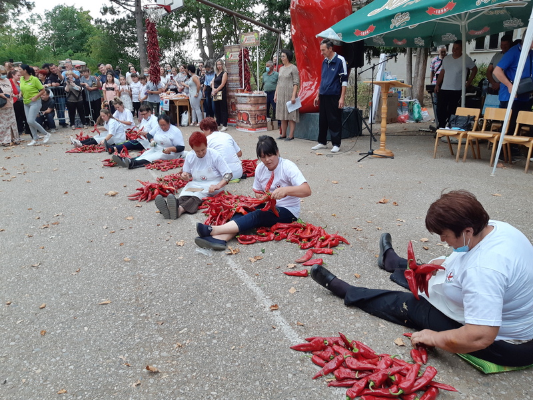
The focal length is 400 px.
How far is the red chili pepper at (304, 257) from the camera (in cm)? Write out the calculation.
Edge pixels: (296, 262), (312, 250)
Real size: about 22.2 cm
Apparent size = sqrt((312 - 296)^2 + (262 - 250)^2) = 20 px
Distance = focal length * real size / apparent size = 400 * 22.2 / 20 = 444.0 cm
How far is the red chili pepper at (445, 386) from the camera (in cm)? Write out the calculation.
Edge pixels: (429, 383), (457, 389)
Real size: about 17.9 cm
Apparent size = sqrt((457 - 429)^2 + (389 - 383)^2) = 29 px
Distance = focal length * real size / apparent size = 400 * 17.9 / 29 = 246.9 cm
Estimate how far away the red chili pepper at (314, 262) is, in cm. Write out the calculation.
Edge pixels: (302, 263), (323, 261)
Real size: about 21.8 cm
Apparent size = sqrt((323 - 302)^2 + (263 - 261)^2) = 21 px
Distance = focal length * real size / apparent size = 400 * 21.8 / 21 = 415.2 cm
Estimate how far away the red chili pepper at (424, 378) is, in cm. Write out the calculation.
Edge pixels: (432, 366), (410, 392)
Real size: about 20.9 cm
Apparent size = sqrt((432 - 410)^2 + (392 - 366)^2) = 34 px
Distance = focal length * real size / apparent size = 400 * 20.9 / 34 = 245.9 cm
